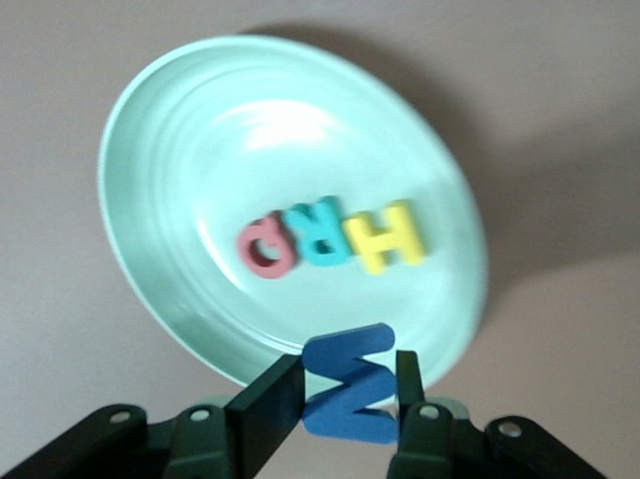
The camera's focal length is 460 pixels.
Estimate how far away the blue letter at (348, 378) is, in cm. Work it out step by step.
Real size ≈ 3.4 cm
Edge pixels: (348, 330), (348, 439)
Size in pixels = 439 - 330 = 109 px
Depth = focal length * real size / size in pixels = 460 * 3.4 / 109 = 14.3 cm
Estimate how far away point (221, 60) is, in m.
0.20
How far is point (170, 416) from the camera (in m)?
0.36
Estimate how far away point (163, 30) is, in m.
0.22
